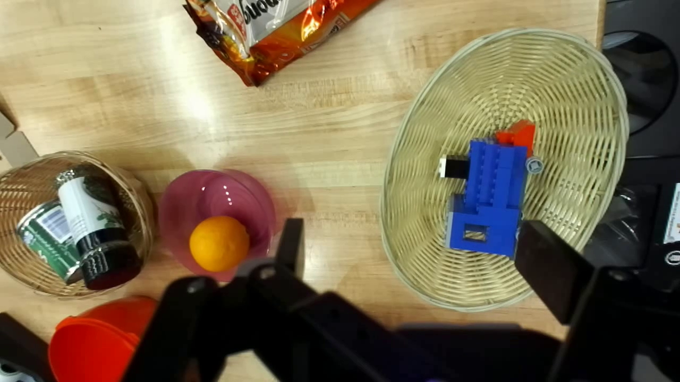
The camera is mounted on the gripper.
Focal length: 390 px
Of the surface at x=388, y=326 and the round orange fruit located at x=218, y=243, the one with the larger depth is the surface at x=388, y=326.
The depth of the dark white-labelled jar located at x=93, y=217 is 37.8 centimeters.
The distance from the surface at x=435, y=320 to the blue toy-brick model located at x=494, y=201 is 17.3 centimeters.
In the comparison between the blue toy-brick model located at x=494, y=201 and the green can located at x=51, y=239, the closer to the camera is the blue toy-brick model.
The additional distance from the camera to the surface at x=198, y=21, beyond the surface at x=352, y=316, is 24.1 centimeters.
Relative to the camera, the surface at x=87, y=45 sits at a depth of 40.0 centimeters.
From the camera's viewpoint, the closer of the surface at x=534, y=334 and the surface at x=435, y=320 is the surface at x=534, y=334.
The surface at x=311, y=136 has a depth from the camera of 37.6 centimeters.
